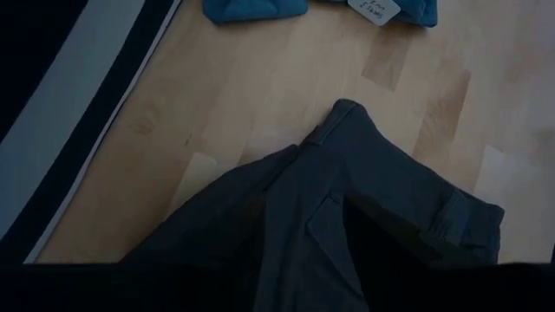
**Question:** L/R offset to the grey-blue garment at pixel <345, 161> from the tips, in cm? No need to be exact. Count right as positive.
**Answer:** +5

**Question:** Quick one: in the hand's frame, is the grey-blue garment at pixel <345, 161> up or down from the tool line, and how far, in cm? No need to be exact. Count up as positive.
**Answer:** -4

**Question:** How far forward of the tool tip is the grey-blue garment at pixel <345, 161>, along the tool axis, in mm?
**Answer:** 149

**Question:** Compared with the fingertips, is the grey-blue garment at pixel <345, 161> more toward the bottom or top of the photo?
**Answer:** top

